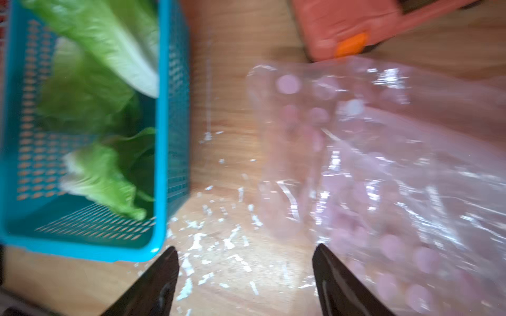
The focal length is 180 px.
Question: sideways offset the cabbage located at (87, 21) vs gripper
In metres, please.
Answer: left 0.182

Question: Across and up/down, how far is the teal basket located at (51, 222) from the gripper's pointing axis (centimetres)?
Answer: left 26.1, down 9.2

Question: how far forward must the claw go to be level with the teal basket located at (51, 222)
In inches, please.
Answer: 4.2

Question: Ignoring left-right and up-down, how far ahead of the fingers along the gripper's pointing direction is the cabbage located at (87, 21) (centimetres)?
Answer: 17.5

